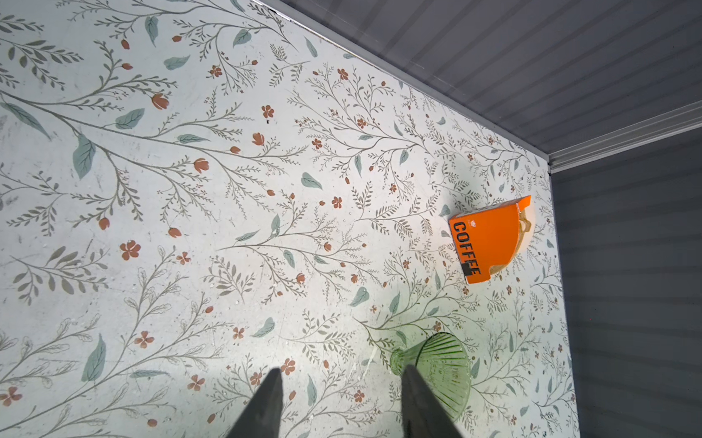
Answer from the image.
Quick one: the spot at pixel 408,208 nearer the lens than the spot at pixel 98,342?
No

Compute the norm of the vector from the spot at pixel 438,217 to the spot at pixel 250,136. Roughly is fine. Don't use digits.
Thirteen inches

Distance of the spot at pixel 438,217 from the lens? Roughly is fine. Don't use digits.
Nineteen inches

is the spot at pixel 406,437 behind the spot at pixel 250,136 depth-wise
No

